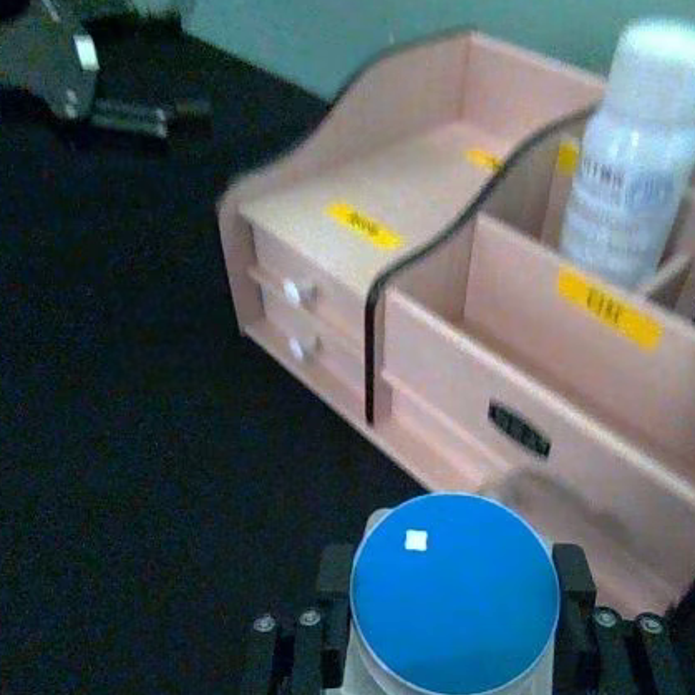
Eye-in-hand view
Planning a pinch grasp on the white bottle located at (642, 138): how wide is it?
1.7 inches
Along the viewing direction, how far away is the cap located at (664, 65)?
8.7 inches
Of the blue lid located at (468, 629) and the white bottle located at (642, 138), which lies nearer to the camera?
The blue lid
